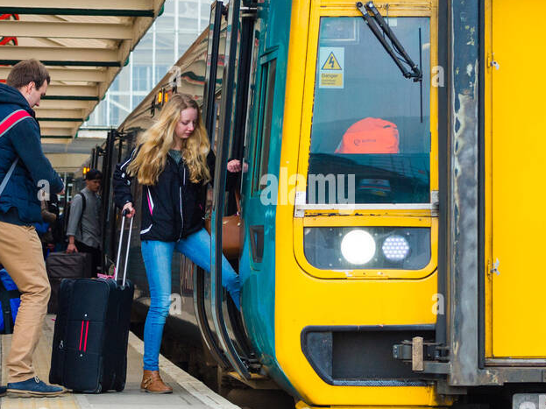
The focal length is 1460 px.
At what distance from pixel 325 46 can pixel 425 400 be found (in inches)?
60.0

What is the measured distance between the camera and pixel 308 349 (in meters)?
5.89

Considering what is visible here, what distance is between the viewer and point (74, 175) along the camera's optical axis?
29652 millimetres

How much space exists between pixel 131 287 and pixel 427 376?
3.16m

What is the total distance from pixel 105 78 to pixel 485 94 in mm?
17150

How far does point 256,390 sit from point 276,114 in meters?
2.49

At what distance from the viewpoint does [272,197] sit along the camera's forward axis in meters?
6.17

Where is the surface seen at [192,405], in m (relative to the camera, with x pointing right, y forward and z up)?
(-0.43, 7.71, -1.07)

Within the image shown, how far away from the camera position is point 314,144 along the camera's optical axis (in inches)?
239

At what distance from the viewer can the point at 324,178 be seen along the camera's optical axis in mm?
6047

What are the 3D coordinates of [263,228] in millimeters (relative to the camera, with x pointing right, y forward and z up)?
(-42, 6365, -103)

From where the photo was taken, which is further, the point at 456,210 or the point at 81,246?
the point at 81,246

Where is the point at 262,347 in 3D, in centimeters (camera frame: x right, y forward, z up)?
(-5, 633, -62)

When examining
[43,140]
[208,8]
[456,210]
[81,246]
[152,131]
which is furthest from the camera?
[208,8]

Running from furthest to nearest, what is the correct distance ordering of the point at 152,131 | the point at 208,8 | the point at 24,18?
the point at 208,8, the point at 24,18, the point at 152,131

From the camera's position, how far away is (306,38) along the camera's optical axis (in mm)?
6068

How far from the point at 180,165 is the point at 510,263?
105 inches

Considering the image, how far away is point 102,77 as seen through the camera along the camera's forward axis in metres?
22.9

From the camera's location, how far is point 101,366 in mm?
8259

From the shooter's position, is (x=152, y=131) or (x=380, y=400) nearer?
(x=380, y=400)

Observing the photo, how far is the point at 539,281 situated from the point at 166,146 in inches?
109

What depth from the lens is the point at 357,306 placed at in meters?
5.92
